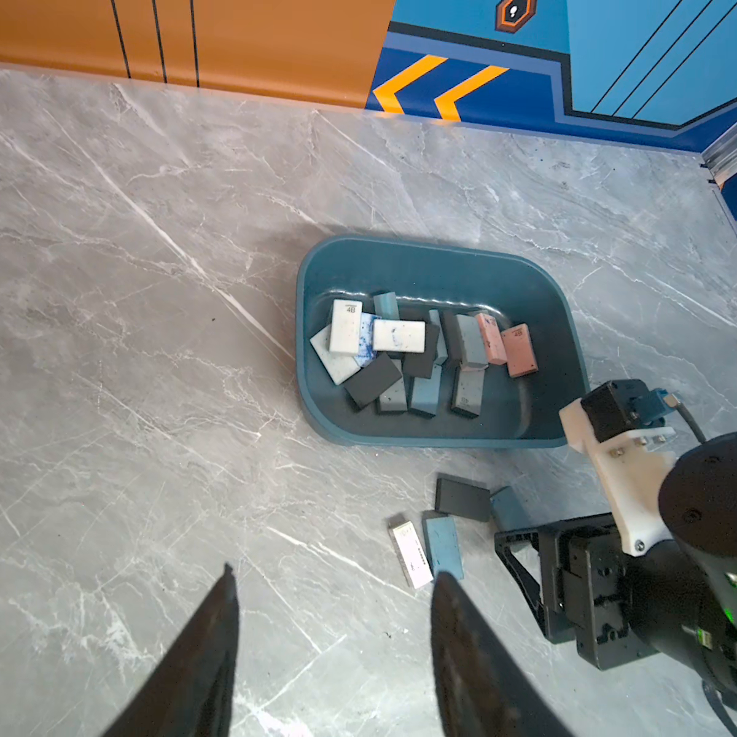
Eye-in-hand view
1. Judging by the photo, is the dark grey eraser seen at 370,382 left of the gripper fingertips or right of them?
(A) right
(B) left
(A)
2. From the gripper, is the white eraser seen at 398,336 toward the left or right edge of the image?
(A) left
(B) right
(B)
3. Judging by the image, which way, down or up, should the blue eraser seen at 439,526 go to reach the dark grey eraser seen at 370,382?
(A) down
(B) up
(B)
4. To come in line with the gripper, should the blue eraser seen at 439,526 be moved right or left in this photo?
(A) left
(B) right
(A)
